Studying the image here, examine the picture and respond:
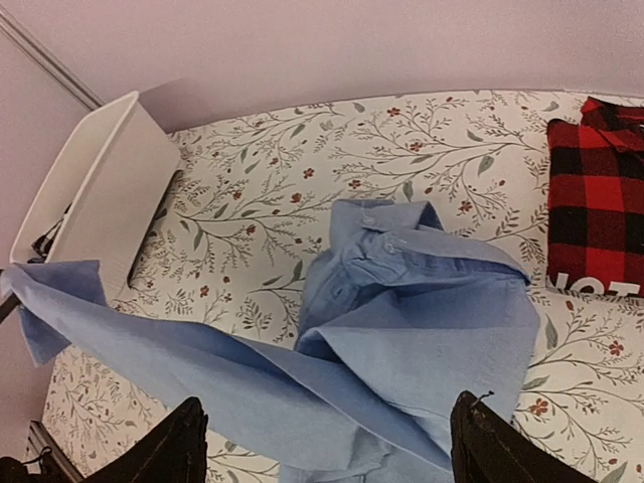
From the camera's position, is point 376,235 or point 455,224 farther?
point 455,224

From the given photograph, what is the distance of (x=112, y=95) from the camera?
61.1 centimetres

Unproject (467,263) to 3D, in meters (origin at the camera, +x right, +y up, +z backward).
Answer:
(0.107, -0.018, -0.241)

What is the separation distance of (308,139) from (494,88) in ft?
0.92

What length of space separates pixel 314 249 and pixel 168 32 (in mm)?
419

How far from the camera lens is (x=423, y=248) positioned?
245 mm

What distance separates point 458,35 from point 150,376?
0.47 meters

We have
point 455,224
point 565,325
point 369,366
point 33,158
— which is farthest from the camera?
point 33,158

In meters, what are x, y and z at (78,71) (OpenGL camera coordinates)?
(-0.528, 0.361, -0.547)

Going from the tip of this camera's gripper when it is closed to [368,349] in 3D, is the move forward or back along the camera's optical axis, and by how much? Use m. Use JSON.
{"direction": "forward", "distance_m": 0.114}

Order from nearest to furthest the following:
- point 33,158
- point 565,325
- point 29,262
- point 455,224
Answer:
1. point 565,325
2. point 455,224
3. point 29,262
4. point 33,158

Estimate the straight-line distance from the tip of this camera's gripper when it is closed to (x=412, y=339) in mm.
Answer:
129

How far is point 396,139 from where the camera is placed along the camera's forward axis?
0.42 metres

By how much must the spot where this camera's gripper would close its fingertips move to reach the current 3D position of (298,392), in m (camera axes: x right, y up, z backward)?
(-0.018, -0.047, -0.115)

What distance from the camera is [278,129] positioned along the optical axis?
528mm

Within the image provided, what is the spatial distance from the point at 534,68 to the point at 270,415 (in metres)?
0.49

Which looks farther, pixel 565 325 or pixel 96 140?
pixel 96 140

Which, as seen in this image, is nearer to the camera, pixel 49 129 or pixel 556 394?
pixel 556 394

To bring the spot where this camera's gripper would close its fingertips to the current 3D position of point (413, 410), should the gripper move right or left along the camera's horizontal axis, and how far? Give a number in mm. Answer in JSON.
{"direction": "right", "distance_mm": 58}

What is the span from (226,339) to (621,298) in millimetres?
342

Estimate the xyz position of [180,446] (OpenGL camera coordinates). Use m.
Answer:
(-0.038, -0.054, -0.073)

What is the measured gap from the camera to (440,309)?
241mm

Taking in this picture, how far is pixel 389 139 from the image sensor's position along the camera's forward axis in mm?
425

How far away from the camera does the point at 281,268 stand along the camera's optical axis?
1.330 ft

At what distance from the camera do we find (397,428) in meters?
0.20

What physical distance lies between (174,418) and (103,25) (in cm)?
64.9

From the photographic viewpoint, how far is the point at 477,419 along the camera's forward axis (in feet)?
0.24
